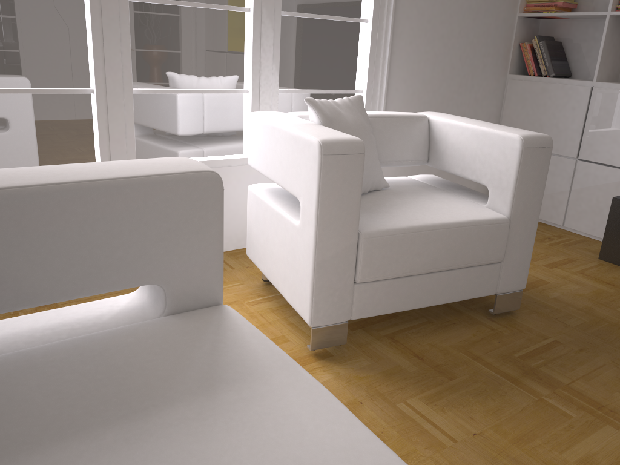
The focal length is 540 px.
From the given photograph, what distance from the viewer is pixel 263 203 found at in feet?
7.77

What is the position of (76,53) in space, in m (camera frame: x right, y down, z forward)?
(-1.04, -0.75, 2.39)

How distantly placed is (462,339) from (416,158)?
0.93 meters

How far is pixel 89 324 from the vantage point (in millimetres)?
1228

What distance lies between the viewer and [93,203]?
1.10 meters

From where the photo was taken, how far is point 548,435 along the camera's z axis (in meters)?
1.70

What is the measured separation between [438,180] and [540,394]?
50.0 inches

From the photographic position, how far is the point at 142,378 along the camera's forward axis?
1006 mm

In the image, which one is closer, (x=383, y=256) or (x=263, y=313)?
(x=383, y=256)

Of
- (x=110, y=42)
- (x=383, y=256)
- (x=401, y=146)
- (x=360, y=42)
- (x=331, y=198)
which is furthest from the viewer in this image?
(x=360, y=42)

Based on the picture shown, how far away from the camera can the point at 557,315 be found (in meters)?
2.52

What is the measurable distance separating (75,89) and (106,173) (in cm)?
151

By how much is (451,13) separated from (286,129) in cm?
205

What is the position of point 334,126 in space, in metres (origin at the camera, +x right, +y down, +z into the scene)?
(0.10, -0.39, 2.23)

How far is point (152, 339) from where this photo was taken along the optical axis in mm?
1147

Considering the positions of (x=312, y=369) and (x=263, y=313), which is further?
(x=263, y=313)

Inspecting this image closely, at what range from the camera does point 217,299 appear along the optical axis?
1.34m

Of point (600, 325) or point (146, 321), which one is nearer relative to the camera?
point (146, 321)

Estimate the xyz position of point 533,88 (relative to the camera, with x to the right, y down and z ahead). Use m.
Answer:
(1.60, -0.95, 3.84)

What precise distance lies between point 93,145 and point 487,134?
5.94 ft

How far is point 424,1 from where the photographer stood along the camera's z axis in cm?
337

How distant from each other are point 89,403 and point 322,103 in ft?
5.31

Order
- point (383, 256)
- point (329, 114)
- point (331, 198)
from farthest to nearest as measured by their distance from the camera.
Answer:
point (329, 114)
point (383, 256)
point (331, 198)
